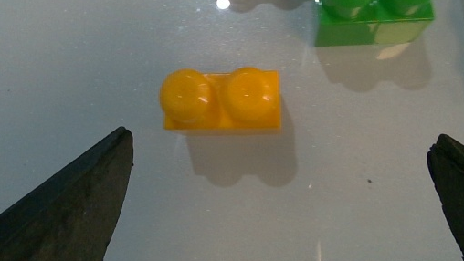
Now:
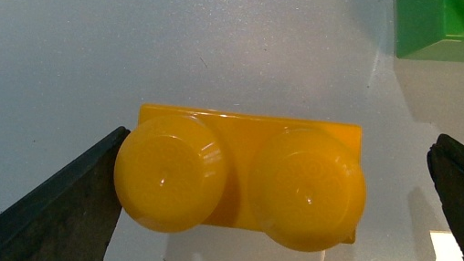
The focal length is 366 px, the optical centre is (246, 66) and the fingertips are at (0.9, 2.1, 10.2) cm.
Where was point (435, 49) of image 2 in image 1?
[325, 36]
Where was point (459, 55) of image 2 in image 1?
[340, 38]
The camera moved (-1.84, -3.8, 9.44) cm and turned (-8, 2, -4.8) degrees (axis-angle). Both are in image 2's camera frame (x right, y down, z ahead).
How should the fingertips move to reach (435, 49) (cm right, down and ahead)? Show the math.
In image 1: (325, 36)
Lens distortion: small
Corrected for the turn = (325, 36) rotated by (8, -2, 4.8) degrees = (318, -10)
Shift in x = 318 - 435 = -117 px
Pixels from centre = 318 - 246 = 72 px
Depth = (focal length * move right - pixels from centre * move ahead) / shift = (366 * (-1.84) - 72 * 9.44) / (-117) = (-673.44 - 679.68) / (-117) = -1353.12 / (-117) = 11.6 cm
Right of the camera = (x - centre x) * depth / focal length = (435 - 246) * 11.6 / 366 = 6.0 cm
Down from the camera = (y - centre y) * depth / focal length = (49 - 66) * 11.6 / 366 = -0.5 cm
From the fingertips = (right, down, depth) - fingertips = (6.0, -0.5, 11.6) - (0.9, 2.1, 10.2) = (5.1, -2.6, 1.4) cm
Would the fingertips close on that exact spot? no
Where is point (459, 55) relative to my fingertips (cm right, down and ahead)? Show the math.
In image 1: (340, 38)
Lens distortion: small
Corrected for the turn = (340, 38) rotated by (8, -2, 4.8) degrees = (332, -6)
Shift in x = 332 - 459 = -127 px
Pixels from centre = 332 - 246 = 86 px
Depth = (focal length * move right - pixels from centre * move ahead) / shift = (366 * (-1.84) - 86 * 9.44) / (-127) = (-673.44 - 811.84) / (-127) = -1485.28 / (-127) = 11.7 cm
Right of the camera = (x - centre x) * depth / focal length = (459 - 246) * 11.7 / 366 = 6.8 cm
Down from the camera = (y - centre y) * depth / focal length = (55 - 66) * 11.7 / 366 = -0.4 cm
From the fingertips = (right, down, depth) - fingertips = (6.8, -0.4, 11.7) - (0.9, 2.1, 10.2) = (5.9, -2.5, 1.5) cm
Would the fingertips close on that exact spot? no
